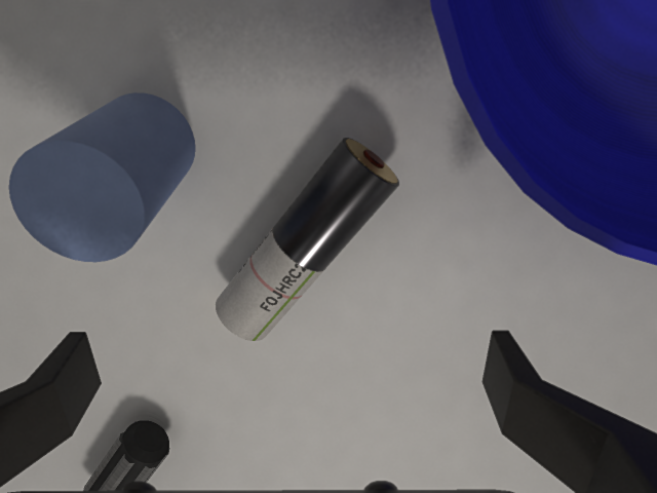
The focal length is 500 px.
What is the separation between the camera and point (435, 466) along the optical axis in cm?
22.2

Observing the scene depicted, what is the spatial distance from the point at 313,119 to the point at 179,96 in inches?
1.56

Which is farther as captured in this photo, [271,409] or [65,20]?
[271,409]

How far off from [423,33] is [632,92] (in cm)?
5.9

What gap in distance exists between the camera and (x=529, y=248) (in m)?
0.168

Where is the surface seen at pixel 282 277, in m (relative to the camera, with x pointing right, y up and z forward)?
(-0.014, -0.009, 0.150)

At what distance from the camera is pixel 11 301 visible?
181mm

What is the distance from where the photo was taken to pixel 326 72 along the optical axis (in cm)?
14.2

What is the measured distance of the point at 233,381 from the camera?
199mm

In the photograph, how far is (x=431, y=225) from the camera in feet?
0.540

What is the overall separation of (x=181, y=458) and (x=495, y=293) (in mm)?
153

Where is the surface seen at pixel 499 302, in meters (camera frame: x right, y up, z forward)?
(0.061, -0.020, 0.179)

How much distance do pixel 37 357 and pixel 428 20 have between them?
18.5 centimetres

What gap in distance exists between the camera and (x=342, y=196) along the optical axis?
0.138 meters

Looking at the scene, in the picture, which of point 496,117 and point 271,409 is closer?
point 496,117

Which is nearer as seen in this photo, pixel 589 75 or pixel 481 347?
pixel 589 75

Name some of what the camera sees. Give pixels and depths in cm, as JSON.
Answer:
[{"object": "battery", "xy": [306, 239], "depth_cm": 14.4}, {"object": "cylinder", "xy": [103, 178], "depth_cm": 10.8}]

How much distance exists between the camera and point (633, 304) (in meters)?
0.179
